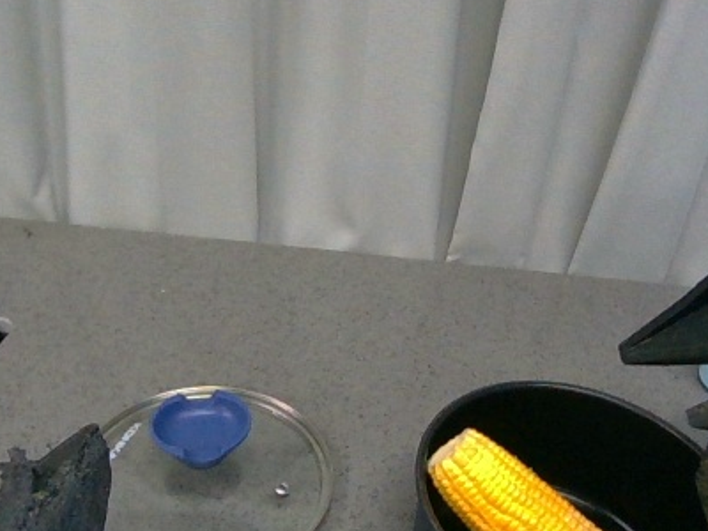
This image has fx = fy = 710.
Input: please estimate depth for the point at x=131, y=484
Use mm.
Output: 441 millimetres
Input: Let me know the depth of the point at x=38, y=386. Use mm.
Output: 524 millimetres
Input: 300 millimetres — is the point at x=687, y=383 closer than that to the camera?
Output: no
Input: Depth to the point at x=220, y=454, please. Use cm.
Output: 40.6 centimetres
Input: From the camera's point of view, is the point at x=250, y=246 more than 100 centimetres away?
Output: no
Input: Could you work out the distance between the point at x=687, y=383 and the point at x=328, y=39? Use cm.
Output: 43.0 centimetres
